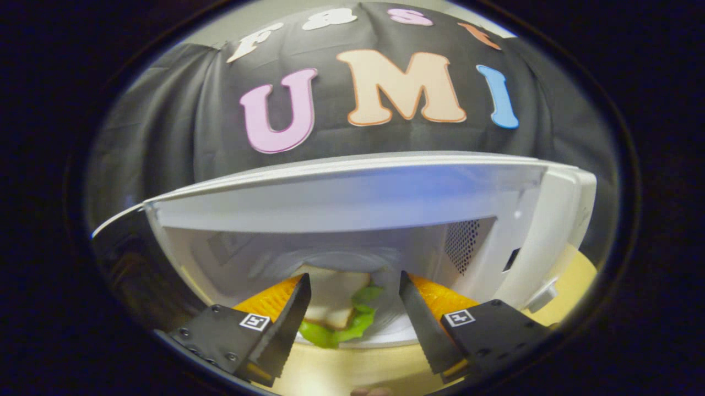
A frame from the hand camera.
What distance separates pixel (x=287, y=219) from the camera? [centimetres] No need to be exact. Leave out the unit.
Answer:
8
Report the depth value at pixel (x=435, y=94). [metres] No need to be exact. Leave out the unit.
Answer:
0.39
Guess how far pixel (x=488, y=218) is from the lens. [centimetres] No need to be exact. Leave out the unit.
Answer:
9
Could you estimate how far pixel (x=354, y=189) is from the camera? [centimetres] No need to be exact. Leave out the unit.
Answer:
7
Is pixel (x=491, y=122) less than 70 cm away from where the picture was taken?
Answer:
yes
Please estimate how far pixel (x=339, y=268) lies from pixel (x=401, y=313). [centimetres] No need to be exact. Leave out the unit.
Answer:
13
